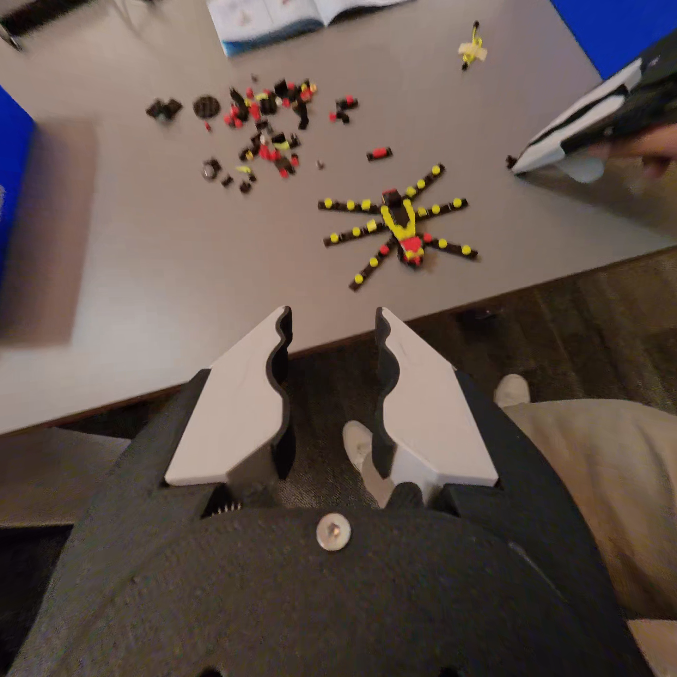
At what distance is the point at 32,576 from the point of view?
0.866 m

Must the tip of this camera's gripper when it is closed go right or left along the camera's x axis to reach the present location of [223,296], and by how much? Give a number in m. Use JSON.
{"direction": "left", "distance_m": 0.121}

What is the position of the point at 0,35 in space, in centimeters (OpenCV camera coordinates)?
(-43.4, -39.0, 36.5)

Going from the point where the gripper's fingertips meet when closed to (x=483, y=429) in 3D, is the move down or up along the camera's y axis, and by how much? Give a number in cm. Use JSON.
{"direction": "down", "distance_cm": 3.8}

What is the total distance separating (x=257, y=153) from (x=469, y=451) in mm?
381

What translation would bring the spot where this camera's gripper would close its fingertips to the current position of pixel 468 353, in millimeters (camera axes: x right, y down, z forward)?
(449, 67, 829)

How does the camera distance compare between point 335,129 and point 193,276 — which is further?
point 335,129

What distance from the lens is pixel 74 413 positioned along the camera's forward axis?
0.275 metres

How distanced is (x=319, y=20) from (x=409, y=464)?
0.527 meters

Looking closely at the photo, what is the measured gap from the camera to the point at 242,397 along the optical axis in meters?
0.082

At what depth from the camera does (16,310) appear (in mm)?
298

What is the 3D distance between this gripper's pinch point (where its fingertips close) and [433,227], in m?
0.213

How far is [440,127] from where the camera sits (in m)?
0.333

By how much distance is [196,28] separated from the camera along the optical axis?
37.6 centimetres

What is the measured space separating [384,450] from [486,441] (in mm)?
25

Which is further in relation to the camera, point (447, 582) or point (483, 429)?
point (483, 429)

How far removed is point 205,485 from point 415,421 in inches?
2.06

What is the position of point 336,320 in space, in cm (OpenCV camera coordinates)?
(-0.2, -1.8, 28.8)

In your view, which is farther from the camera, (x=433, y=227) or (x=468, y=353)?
(x=468, y=353)

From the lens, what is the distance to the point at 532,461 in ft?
0.219

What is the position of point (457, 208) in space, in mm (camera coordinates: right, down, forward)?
(130, -142, 310)

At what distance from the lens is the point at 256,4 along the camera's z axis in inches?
14.46

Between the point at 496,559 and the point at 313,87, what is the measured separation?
0.457 metres

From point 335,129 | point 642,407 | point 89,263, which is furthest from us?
point 335,129

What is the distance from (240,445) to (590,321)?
4.238 feet

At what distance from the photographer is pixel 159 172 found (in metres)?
0.331

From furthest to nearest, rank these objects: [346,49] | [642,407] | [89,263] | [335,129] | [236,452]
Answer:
1. [346,49]
2. [335,129]
3. [89,263]
4. [642,407]
5. [236,452]
